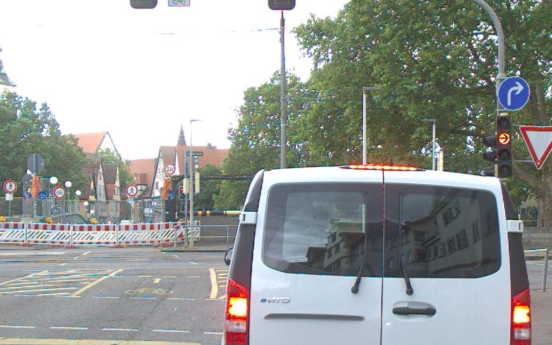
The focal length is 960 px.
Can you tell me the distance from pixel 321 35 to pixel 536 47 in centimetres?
1018

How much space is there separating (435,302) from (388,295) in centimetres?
28

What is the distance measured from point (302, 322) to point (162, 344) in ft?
22.1

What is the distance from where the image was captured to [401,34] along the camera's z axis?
4126 centimetres

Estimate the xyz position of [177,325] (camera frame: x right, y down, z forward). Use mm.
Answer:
(-1412, 2099, 13802)

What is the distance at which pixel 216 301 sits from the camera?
17714 millimetres

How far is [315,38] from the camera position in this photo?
4660cm

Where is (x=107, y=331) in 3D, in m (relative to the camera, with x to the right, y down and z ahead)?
(-2.29, 2.06, 13.09)

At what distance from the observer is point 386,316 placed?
17.7 feet

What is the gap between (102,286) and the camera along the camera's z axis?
2039 cm

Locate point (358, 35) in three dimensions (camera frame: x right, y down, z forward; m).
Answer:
(3.71, -5.83, 43.23)

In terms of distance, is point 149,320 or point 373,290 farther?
point 149,320

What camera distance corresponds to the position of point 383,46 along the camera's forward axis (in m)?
41.5

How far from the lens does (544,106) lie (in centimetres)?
4904

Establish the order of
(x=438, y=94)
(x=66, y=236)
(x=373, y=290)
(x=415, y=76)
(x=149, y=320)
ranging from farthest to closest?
1. (x=66, y=236)
2. (x=415, y=76)
3. (x=438, y=94)
4. (x=149, y=320)
5. (x=373, y=290)

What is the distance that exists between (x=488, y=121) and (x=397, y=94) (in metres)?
13.2

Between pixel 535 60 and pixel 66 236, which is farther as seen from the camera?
pixel 66 236

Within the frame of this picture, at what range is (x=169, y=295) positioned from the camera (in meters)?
18.6

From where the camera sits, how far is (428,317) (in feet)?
17.8

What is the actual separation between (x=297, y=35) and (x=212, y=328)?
110 feet

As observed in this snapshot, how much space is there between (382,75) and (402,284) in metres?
38.0

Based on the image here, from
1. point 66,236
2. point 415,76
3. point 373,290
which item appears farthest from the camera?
point 66,236
